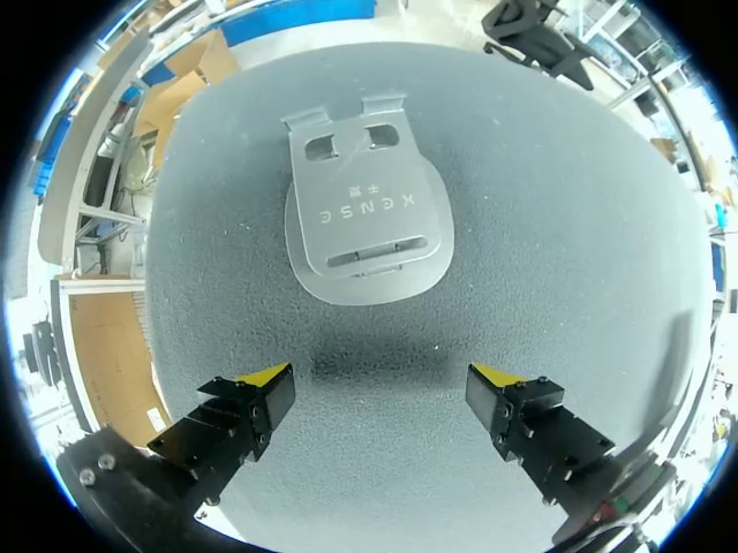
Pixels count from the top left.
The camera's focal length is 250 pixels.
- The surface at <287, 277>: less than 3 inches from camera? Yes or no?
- no
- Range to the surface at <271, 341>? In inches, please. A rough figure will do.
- Depth: 5 inches.
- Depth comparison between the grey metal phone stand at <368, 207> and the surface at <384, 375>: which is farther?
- The surface at <384, 375>, I'd say.
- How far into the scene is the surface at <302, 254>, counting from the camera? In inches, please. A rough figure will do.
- I'd estimate 5 inches.
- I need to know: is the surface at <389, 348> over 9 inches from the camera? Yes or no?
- no
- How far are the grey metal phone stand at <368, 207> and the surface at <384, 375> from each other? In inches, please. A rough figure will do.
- About 3 inches, straight-line.
